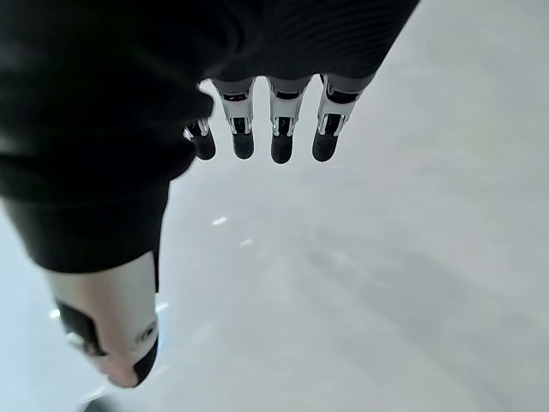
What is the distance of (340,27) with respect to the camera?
0.08m

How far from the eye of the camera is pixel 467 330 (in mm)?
203

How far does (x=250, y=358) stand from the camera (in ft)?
0.77

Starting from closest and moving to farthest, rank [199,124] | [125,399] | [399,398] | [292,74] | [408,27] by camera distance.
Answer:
1. [292,74]
2. [199,124]
3. [399,398]
4. [125,399]
5. [408,27]

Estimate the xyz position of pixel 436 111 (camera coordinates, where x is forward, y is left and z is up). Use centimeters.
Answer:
(26.8, -17.2, 10.7)

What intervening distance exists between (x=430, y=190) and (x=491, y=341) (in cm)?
12.5

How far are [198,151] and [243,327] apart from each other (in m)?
0.16

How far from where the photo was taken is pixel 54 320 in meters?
0.29

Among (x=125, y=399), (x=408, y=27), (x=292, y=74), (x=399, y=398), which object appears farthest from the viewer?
(x=408, y=27)

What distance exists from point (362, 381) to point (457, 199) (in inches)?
6.75

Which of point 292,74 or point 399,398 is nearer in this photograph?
point 292,74

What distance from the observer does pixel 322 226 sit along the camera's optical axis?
0.26 m

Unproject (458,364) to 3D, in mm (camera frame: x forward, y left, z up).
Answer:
(197, -144, -106)

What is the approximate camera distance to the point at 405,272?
226mm

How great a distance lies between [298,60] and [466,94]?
0.27m

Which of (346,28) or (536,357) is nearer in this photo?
(346,28)

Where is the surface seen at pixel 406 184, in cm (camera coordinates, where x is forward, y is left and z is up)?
(25.0, -13.3, 3.2)

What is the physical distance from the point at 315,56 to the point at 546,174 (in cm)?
26.0

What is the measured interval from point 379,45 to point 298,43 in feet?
0.09

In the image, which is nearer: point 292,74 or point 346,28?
point 346,28

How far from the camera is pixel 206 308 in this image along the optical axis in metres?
0.26

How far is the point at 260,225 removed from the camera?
0.894ft

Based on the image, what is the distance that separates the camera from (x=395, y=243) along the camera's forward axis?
9.28 inches
